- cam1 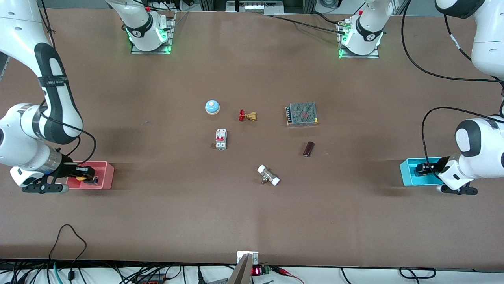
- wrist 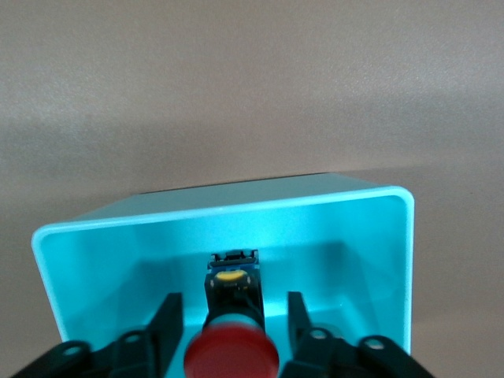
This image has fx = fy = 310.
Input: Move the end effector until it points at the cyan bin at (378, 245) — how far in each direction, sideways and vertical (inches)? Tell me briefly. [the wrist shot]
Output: 2.7 in right and 1.6 in up, roughly.
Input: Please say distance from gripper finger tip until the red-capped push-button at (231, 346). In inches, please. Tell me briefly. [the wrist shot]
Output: roughly 2.1 in
